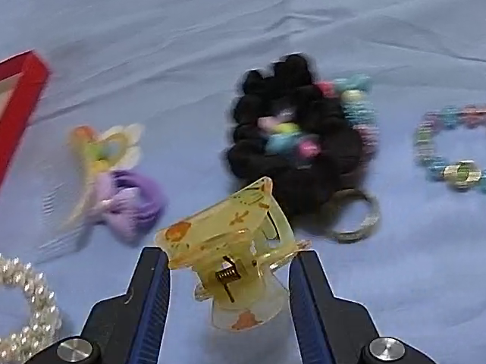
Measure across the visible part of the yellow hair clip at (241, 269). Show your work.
True size: about 3.9 cm
Edges: (210, 206), (268, 321)
Apparent size = sqrt((268 - 210)^2 + (321 - 206)^2) = 129 px
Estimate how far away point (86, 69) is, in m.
0.360
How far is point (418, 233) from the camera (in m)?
0.167
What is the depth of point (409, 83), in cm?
21.2
